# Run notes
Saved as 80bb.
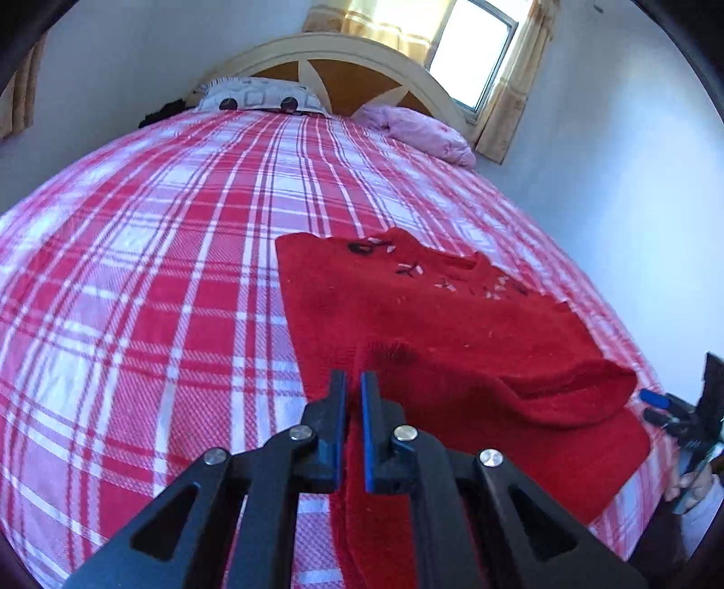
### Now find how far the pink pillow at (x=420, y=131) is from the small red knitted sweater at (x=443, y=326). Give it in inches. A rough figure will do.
49 inches

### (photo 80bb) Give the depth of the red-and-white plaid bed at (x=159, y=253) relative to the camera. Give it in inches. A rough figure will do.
8 inches

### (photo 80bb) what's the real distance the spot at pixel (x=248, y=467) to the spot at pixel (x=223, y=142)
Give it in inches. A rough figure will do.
25 inches

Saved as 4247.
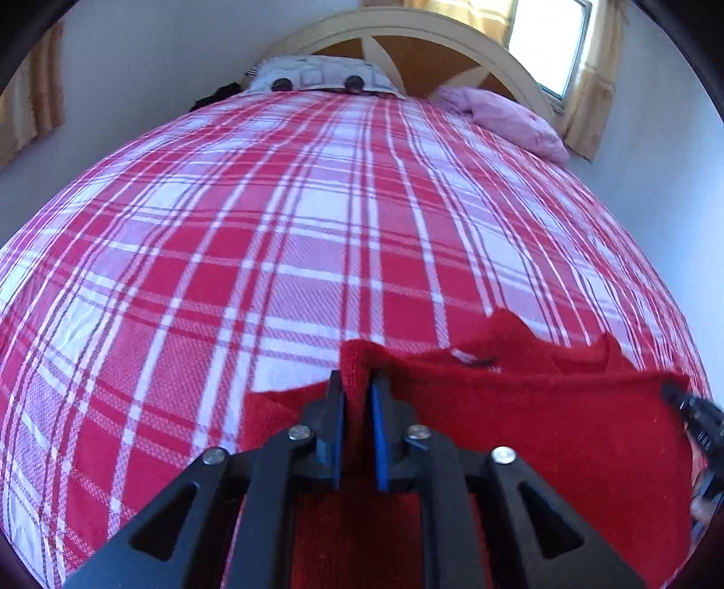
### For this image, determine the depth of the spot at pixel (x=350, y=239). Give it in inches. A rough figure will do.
8 inches

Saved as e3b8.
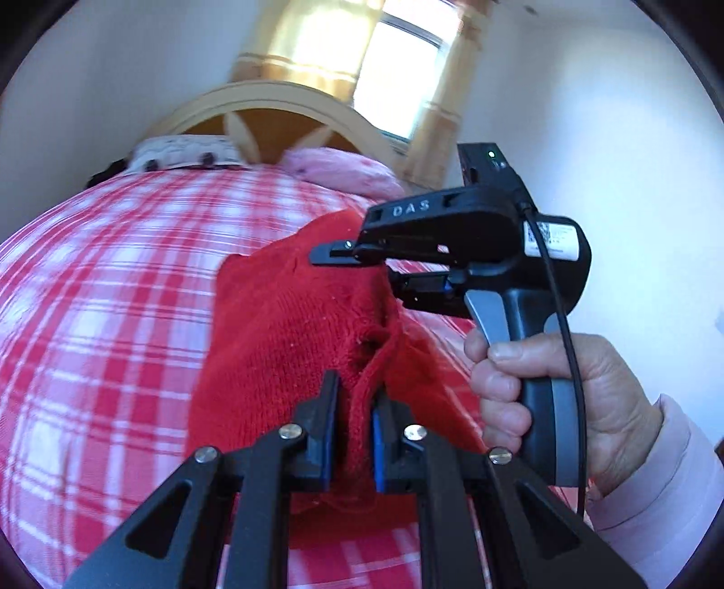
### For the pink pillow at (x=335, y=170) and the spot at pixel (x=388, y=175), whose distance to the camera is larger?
The spot at pixel (x=388, y=175)

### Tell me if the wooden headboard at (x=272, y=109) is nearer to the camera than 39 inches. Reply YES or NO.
NO

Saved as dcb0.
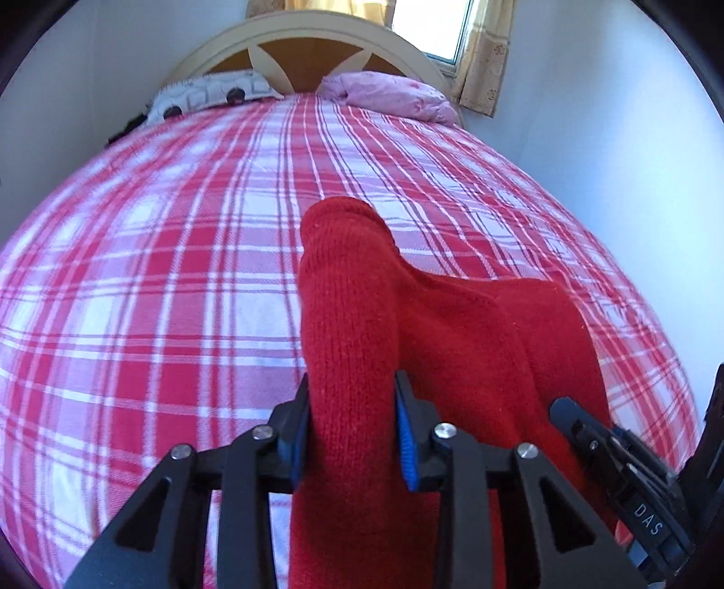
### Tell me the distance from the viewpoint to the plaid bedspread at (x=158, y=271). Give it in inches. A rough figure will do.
8 inches

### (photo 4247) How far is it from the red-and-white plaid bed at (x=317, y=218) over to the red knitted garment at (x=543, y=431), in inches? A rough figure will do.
9 inches

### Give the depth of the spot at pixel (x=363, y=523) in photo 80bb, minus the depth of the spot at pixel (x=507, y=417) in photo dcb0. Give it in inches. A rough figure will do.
-1 inch

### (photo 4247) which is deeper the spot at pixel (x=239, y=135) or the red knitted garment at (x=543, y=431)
The spot at pixel (x=239, y=135)

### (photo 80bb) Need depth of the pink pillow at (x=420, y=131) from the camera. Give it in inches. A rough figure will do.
43 inches

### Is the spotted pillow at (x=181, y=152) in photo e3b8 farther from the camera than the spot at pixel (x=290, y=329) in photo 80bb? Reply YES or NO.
YES

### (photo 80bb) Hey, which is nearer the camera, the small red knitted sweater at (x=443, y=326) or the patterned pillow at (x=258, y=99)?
The small red knitted sweater

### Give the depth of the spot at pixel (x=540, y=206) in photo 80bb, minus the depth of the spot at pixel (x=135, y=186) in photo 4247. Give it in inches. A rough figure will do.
61 inches

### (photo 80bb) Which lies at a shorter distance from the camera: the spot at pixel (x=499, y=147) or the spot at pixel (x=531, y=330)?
The spot at pixel (x=531, y=330)

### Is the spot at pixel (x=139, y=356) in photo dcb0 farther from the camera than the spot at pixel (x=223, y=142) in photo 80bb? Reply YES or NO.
NO

